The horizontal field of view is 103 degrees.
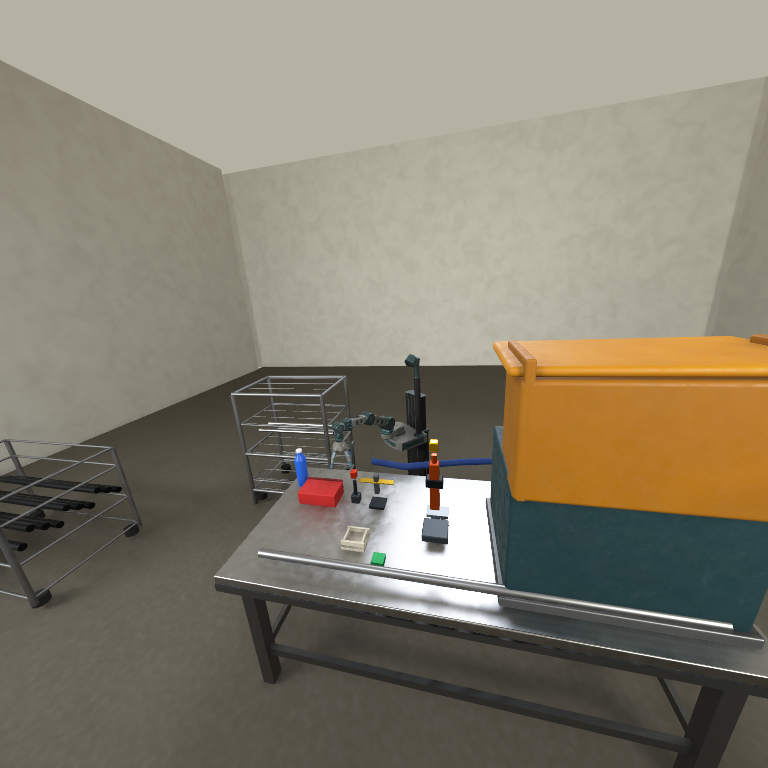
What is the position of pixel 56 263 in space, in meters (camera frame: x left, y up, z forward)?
(5.267, 1.938, 4.908)

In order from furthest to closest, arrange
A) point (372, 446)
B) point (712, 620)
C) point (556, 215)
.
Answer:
point (556, 215), point (372, 446), point (712, 620)

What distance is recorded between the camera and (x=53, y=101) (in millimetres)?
4858

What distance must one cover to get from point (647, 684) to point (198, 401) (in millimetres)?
7940

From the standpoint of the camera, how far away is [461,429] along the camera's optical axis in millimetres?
4812

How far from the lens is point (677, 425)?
93.1 centimetres

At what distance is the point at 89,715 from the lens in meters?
1.701

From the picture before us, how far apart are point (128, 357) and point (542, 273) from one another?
30.725ft

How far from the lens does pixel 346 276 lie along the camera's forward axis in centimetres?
869.4

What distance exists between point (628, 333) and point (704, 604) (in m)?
8.345

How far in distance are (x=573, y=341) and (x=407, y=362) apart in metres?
1.248

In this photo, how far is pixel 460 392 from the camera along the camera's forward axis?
255.68 inches

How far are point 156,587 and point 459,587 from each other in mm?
2545

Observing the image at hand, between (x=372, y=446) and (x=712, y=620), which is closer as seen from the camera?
(x=712, y=620)

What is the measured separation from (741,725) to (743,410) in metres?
1.871

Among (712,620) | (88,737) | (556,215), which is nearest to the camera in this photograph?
(712,620)

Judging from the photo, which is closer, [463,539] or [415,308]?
[463,539]

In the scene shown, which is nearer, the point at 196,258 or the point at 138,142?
the point at 138,142

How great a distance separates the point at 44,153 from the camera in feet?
15.605

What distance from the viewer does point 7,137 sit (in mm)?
4365

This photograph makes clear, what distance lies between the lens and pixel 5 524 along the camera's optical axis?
6.899ft

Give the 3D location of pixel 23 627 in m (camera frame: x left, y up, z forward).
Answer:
(2.603, -1.758, 2.204)

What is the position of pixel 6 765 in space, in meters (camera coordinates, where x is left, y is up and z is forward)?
(1.895, -1.915, 1.532)
